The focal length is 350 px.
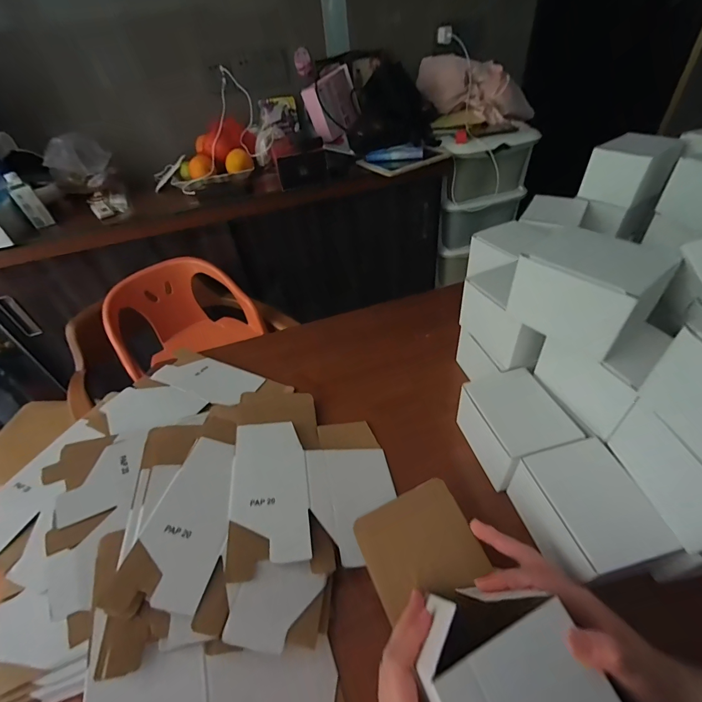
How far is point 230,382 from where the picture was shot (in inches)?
23.22

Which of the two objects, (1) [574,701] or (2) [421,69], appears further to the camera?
(2) [421,69]

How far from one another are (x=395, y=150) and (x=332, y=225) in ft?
1.03

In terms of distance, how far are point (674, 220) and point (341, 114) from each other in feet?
3.26

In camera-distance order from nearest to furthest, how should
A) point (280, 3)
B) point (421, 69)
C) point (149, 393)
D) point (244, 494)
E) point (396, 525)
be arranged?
point (396, 525), point (244, 494), point (149, 393), point (280, 3), point (421, 69)

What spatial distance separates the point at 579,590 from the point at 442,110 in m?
1.46

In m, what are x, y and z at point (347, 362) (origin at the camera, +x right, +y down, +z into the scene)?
(-0.006, 0.021, 0.641)

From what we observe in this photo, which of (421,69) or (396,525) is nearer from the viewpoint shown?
(396,525)

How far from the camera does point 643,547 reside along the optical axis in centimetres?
31.9

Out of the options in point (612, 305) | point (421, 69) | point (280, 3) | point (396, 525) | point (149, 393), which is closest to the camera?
point (612, 305)

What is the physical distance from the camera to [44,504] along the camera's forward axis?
0.43 m

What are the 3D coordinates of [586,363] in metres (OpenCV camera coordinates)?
(0.251, 0.013, 0.373)

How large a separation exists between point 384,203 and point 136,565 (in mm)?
1202

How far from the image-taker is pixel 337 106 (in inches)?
44.80

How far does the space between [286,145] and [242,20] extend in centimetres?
35.5

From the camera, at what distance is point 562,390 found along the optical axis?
0.42 m

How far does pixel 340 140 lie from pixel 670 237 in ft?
3.09

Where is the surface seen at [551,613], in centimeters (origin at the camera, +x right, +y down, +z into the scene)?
(14.9, 19.4, 26.0)

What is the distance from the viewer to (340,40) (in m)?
1.13

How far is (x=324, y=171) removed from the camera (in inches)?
39.48

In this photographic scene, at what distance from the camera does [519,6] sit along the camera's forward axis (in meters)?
1.19

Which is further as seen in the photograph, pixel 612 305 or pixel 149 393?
pixel 149 393

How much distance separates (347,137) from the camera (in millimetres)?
1146
